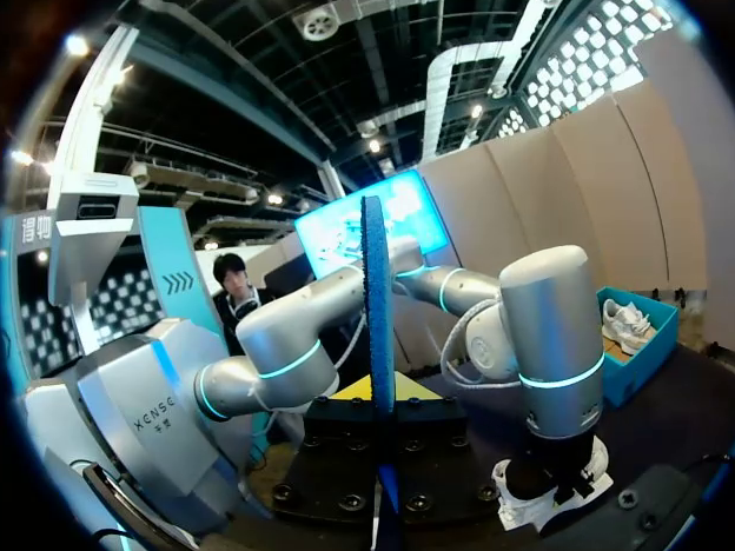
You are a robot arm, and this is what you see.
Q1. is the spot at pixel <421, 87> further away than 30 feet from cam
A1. nope

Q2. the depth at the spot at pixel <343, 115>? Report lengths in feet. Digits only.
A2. 15.4

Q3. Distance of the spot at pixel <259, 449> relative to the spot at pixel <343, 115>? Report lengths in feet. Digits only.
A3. 19.7

